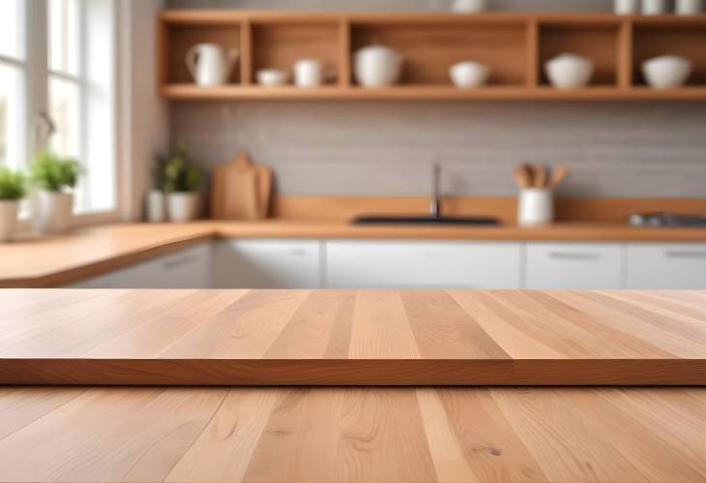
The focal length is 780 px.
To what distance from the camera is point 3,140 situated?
9.25 feet

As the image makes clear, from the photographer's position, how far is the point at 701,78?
4059mm

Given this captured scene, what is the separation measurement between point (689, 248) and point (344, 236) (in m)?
1.48

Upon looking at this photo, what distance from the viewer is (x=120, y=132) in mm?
3656

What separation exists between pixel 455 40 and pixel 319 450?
11.9 feet

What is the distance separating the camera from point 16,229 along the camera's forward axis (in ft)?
9.13

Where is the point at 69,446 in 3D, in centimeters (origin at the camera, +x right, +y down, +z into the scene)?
(-25, 18, 69)

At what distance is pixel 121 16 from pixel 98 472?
3320 millimetres

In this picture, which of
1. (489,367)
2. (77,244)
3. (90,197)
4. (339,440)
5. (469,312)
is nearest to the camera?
(339,440)

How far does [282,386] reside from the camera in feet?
2.89

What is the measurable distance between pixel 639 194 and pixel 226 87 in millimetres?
2228

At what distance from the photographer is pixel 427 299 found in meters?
1.36

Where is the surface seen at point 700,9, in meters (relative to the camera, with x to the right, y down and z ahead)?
(1.71, -1.14, 3.83)

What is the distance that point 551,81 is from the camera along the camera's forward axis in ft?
13.0

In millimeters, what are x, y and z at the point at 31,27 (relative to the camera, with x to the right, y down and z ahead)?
(-1176, -782, 2844)

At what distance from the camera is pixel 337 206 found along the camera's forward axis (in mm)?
4172

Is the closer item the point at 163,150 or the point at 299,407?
the point at 299,407

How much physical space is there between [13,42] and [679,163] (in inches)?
128

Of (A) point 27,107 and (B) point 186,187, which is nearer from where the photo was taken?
(A) point 27,107

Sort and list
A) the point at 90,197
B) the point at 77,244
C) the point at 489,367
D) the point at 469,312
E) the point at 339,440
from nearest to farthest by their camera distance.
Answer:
the point at 339,440 < the point at 489,367 < the point at 469,312 < the point at 77,244 < the point at 90,197

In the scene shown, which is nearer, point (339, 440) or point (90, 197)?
point (339, 440)

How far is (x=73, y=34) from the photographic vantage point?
11.4 feet

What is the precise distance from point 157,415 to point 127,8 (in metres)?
3.20
